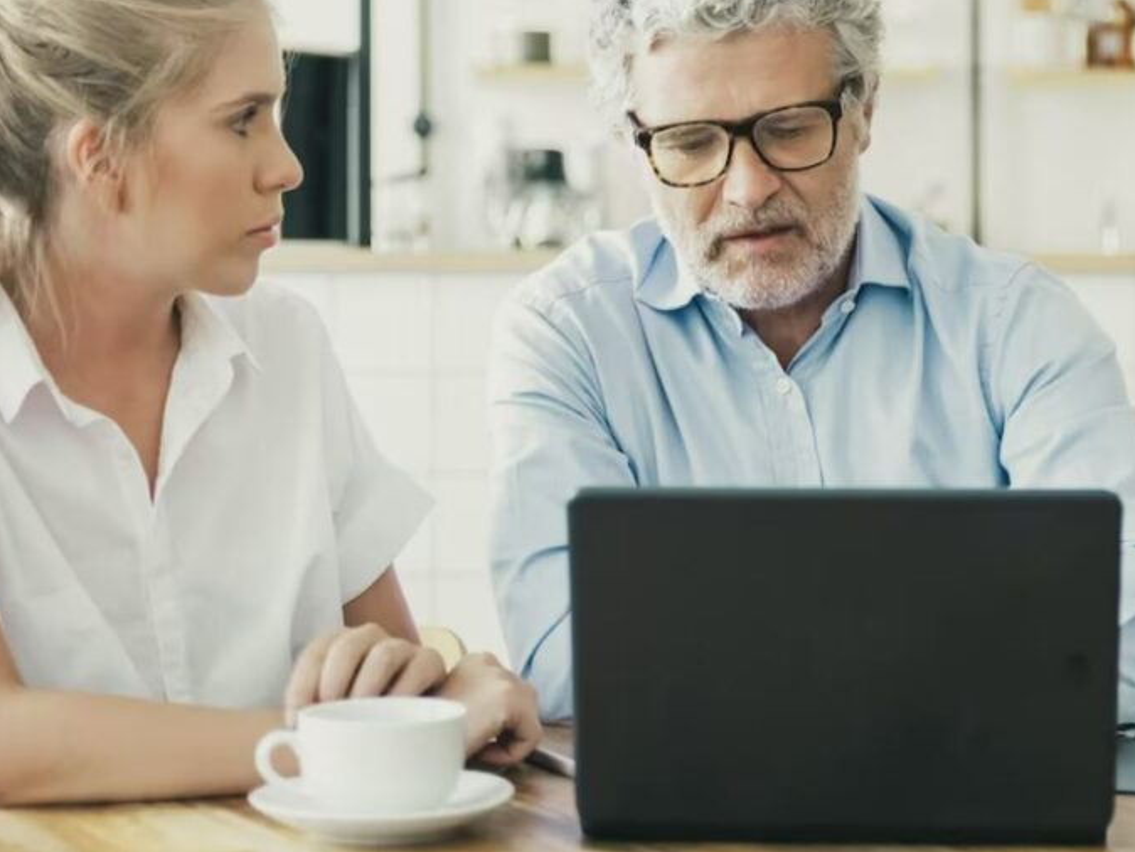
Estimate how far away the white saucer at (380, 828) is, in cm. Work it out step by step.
Edge pixels: (250, 806), (514, 790)
True span ~ 13.0 cm
Span in the image = sqrt((514 - 250)**2 + (806 - 790)**2) = 264 px
Focal length ~ 2080 px
Depth = focal length * true span / span in the image = 2080 * 13.0 / 264 = 102.4 cm
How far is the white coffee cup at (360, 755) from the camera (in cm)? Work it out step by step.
Edge pixels: (254, 755), (466, 755)
True span ~ 10.4 cm
Span in the image = 466 - 254 = 212 px
Depth = focal length * true span / span in the image = 2080 * 10.4 / 212 = 102.0 cm
